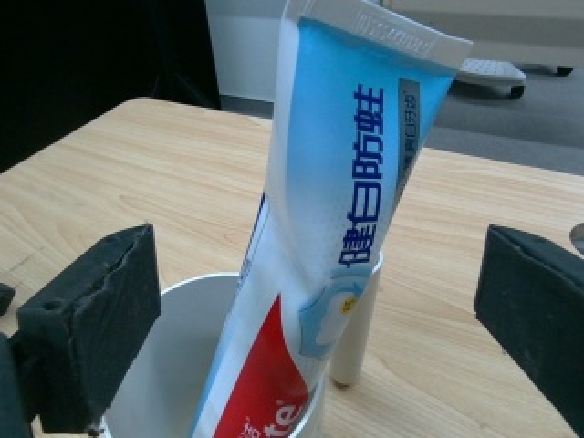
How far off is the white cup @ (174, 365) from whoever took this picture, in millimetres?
173 millimetres.

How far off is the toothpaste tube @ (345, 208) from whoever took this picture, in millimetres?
94 millimetres.

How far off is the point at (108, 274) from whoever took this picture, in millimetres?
72 millimetres.

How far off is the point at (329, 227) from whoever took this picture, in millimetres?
94 millimetres.

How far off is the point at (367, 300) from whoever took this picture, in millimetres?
173 millimetres.

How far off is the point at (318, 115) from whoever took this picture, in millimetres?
89 millimetres.

